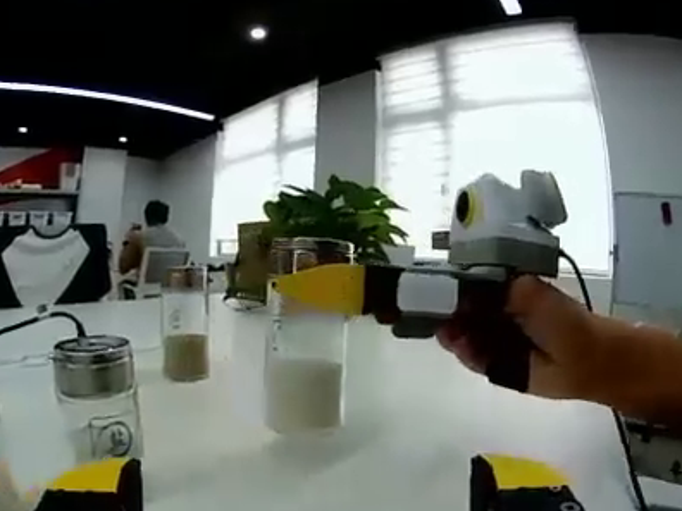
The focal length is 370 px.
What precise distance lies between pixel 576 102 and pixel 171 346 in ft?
8.23

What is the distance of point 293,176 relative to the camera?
10.969ft

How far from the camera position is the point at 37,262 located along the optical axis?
0.83m

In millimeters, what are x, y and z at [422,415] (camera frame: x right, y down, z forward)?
(76, 140, 296)

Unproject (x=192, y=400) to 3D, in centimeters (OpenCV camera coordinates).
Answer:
(-13.7, 13.1, 29.5)

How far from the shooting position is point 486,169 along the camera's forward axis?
2211 mm

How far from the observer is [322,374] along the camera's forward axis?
206mm

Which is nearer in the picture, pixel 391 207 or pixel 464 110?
pixel 391 207

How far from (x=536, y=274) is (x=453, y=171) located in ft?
7.62

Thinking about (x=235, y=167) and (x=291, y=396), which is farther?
(x=235, y=167)

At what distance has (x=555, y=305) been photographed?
7.57 inches

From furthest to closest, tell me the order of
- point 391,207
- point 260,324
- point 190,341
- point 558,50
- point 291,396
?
point 558,50 > point 391,207 > point 260,324 > point 190,341 > point 291,396

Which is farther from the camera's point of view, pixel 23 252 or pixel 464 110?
pixel 464 110

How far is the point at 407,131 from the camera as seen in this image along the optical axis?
2.59m

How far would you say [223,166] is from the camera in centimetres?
410.0

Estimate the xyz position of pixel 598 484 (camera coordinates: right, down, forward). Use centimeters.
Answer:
(17.7, 14.0, 15.9)

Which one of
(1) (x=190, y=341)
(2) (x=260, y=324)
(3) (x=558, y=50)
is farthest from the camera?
(3) (x=558, y=50)

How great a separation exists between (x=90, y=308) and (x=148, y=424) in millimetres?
758

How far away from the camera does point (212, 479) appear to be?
17.6cm

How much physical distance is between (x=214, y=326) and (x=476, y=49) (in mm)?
2613

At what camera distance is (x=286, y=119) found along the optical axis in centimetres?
345.7

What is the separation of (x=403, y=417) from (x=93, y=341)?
25.2 cm

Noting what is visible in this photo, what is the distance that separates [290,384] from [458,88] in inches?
104.06
